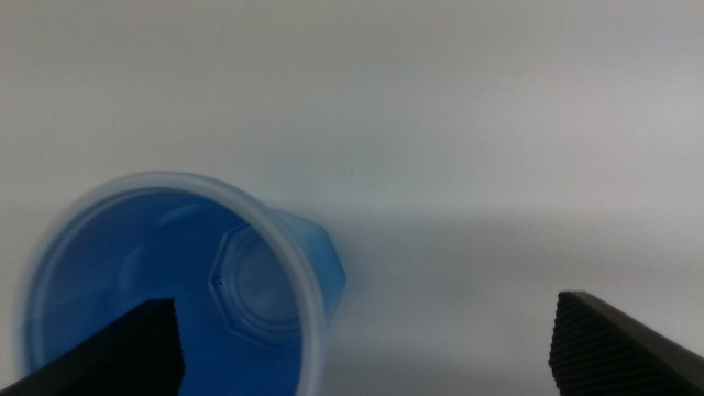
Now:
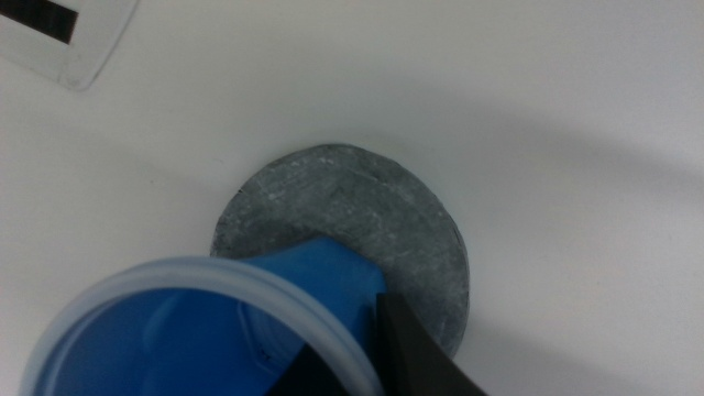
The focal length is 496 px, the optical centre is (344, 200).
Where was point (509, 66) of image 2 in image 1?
out of view
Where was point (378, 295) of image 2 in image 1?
on the gripper
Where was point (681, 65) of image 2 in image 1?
out of view
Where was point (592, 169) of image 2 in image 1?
out of view
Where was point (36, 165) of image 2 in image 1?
out of view
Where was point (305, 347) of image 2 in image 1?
on the gripper
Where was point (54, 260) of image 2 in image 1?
out of view
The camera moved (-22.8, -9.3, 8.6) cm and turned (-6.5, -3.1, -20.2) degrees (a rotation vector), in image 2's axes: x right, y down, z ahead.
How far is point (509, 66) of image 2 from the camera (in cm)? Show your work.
Match in image 1: out of view, so can't triangulate
Estimated depth ≈ 14.5 cm
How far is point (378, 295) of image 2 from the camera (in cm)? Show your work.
Match in image 1: it moves with the camera, so can't triangulate
Estimated depth ≈ 11.4 cm
